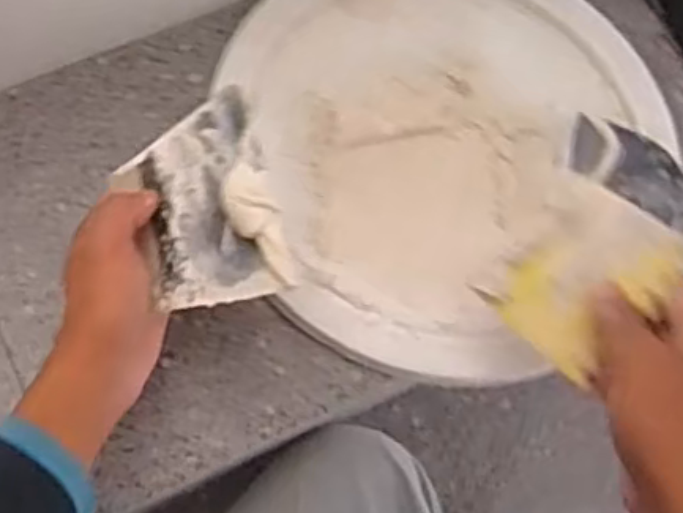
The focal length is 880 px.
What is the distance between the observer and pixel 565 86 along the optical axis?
1.992 feet

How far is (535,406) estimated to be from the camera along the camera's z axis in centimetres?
75.3

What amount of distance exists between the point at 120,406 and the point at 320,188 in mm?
200

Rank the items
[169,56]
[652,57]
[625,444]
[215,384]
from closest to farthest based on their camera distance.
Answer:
[625,444] < [215,384] < [169,56] < [652,57]

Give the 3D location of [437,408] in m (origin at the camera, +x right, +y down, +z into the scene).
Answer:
(0.073, 0.121, 0.739)

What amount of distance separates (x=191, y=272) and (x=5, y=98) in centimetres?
20.3

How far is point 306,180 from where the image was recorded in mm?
562

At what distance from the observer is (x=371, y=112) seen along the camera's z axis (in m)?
0.582

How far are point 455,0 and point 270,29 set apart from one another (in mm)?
128

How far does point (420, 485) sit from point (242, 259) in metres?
0.246

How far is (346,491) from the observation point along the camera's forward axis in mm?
570

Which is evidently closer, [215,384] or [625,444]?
[625,444]

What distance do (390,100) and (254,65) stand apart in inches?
3.63

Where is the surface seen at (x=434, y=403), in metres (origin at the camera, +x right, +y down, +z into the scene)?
(0.071, 0.117, 0.739)

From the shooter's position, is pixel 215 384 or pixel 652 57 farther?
pixel 652 57

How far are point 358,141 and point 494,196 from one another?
0.301 feet

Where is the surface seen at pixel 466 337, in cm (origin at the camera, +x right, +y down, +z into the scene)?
(7.1, 4.7, 54.7)

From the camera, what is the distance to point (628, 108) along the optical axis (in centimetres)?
61.3

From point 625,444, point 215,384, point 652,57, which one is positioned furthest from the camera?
point 652,57

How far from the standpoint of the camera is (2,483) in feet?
1.277

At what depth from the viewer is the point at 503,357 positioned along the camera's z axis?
0.533 metres

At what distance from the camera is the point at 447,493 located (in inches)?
28.39
